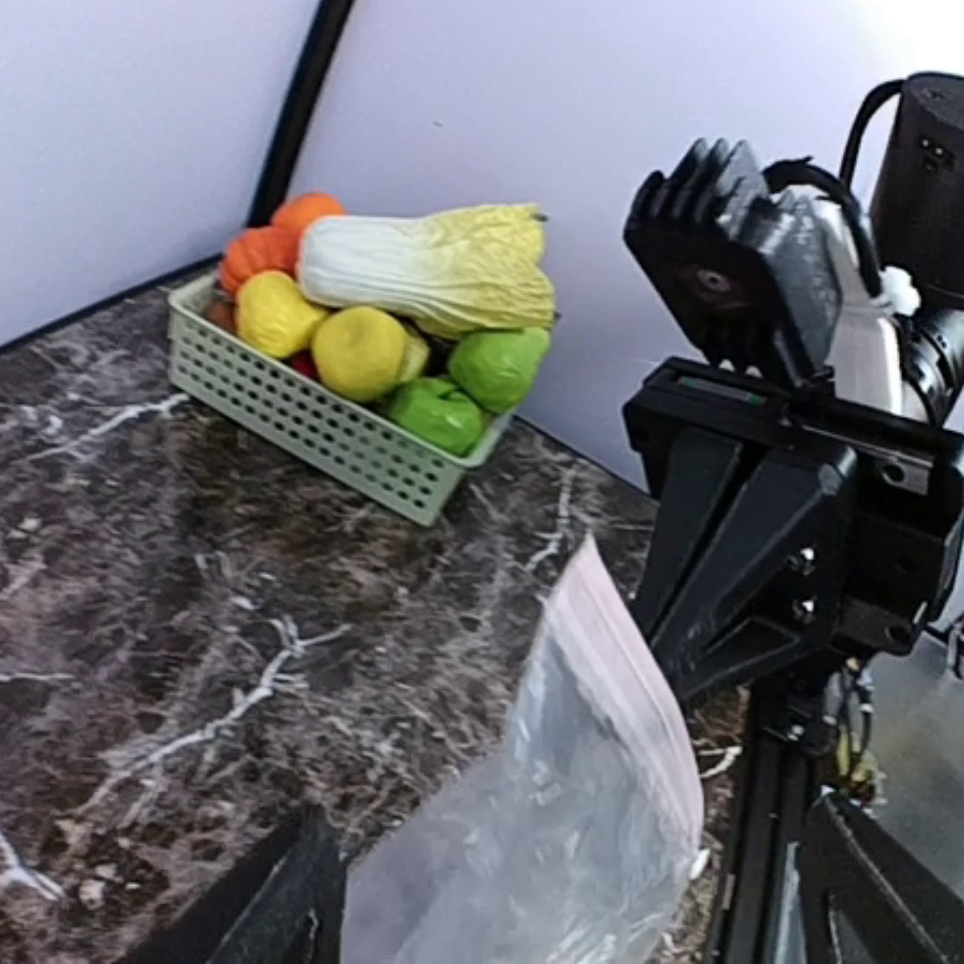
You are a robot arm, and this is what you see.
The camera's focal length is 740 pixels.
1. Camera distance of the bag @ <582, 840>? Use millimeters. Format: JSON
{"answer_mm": 119}
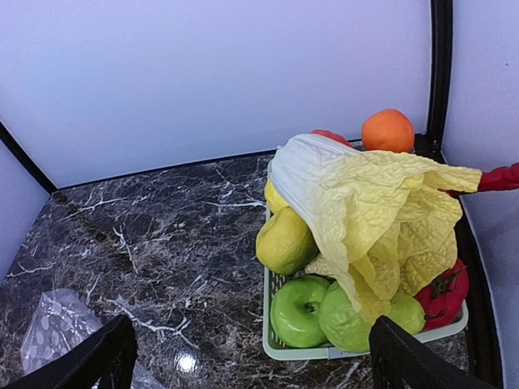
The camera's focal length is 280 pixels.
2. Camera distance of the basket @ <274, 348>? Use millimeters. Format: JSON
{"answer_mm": 245}
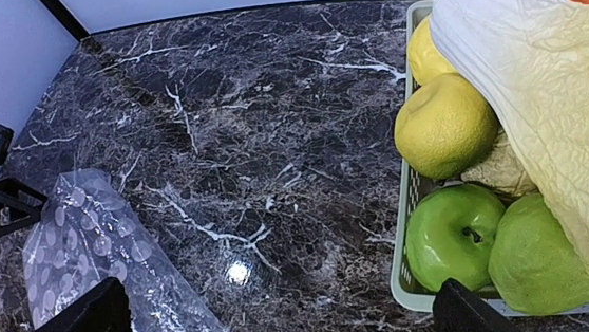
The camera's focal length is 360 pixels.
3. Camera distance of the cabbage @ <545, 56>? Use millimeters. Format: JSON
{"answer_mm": 133}
